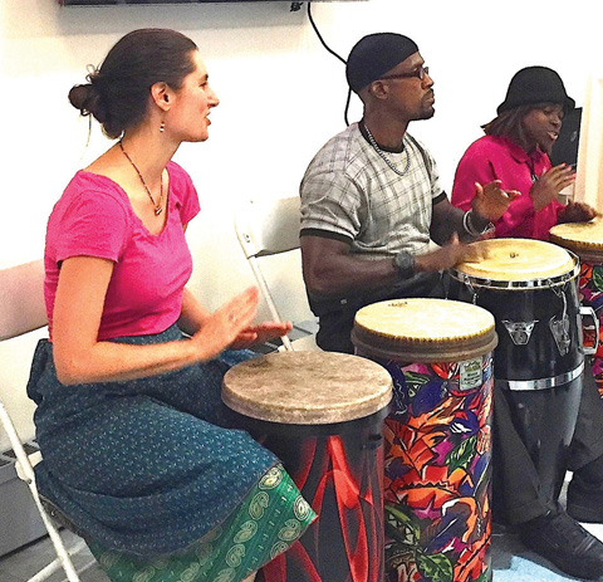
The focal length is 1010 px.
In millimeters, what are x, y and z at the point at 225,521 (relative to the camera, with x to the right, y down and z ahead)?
(-136, 410, 1809)

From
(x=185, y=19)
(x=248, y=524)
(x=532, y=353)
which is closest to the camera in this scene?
(x=248, y=524)

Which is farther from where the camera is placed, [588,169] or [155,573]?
[588,169]

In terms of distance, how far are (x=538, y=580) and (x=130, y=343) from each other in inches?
47.3

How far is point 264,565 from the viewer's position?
6.12ft

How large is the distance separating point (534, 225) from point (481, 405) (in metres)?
1.04

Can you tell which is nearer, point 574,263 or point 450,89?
point 574,263

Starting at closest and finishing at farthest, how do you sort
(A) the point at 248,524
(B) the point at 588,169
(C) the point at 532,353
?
(A) the point at 248,524, (C) the point at 532,353, (B) the point at 588,169

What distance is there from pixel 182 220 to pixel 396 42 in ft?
2.65

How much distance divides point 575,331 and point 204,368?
95cm

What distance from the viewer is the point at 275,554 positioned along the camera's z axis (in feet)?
6.05

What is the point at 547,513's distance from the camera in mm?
2543

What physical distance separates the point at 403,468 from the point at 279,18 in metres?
1.59

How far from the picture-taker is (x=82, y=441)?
6.34 ft

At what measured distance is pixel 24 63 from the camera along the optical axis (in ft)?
8.28

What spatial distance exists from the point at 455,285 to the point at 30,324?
3.37ft

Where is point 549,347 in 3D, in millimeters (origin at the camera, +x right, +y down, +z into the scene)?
(596, 136, 2428)

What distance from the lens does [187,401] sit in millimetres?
2044

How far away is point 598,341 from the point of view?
2952mm

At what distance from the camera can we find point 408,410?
2.14 meters

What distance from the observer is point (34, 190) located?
8.57ft

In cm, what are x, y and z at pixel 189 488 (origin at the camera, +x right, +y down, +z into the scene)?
(-20, 35, 181)

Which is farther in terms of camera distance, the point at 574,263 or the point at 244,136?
the point at 244,136
